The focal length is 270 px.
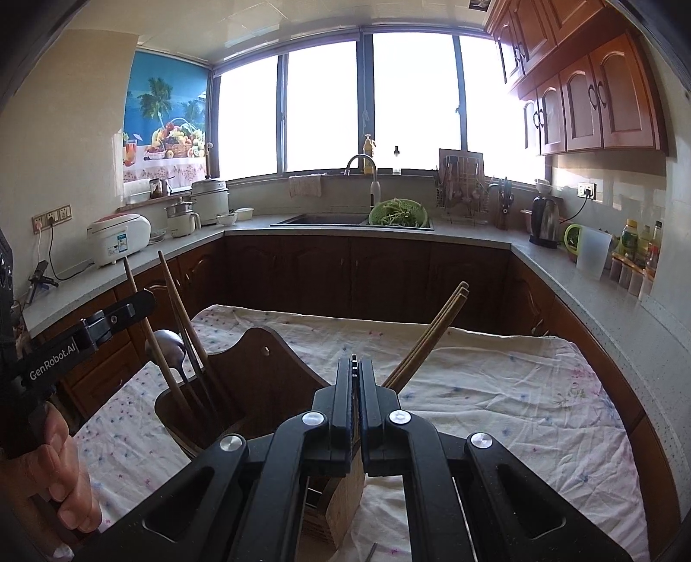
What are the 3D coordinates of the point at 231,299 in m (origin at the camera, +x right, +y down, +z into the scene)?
(-0.698, 0.019, 1.443)

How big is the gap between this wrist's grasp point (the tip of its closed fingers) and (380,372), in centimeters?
26.5

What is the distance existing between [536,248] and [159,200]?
2.06 metres

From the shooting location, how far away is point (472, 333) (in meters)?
0.42

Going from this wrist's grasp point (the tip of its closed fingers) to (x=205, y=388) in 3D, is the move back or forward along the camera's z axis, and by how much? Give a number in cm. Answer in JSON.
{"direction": "forward", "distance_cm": 5.3}

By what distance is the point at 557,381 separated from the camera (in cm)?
31.5

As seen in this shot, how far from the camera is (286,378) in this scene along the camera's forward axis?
0.522ft

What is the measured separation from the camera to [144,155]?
1174 mm

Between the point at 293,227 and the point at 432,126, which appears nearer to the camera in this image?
the point at 293,227

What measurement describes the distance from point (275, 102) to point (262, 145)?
373mm

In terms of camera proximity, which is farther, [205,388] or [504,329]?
[504,329]

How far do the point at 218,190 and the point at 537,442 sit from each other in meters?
1.87

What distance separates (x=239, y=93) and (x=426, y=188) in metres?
1.76

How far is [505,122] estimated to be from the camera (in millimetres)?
1284

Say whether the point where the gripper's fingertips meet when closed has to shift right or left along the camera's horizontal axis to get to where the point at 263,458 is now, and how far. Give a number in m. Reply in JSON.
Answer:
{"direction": "left", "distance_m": 0.026}

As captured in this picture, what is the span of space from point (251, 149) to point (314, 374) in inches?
86.68

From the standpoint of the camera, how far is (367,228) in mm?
1125

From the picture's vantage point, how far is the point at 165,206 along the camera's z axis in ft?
4.47

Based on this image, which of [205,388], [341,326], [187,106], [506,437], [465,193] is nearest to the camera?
[205,388]

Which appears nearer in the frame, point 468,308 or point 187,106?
point 468,308

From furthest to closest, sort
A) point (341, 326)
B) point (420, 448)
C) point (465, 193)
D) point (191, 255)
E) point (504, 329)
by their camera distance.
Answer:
point (465, 193) → point (191, 255) → point (504, 329) → point (341, 326) → point (420, 448)

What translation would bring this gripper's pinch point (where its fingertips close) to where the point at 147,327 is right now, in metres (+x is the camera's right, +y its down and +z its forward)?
(-0.145, -0.015, 0.017)

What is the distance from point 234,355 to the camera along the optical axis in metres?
0.17

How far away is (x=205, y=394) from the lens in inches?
7.13

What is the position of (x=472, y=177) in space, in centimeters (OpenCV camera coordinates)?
(65.1, -63.9, 122.2)

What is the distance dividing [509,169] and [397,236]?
43.01 inches

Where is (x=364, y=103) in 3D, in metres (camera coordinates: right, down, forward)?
(0.093, -1.329, 1.478)
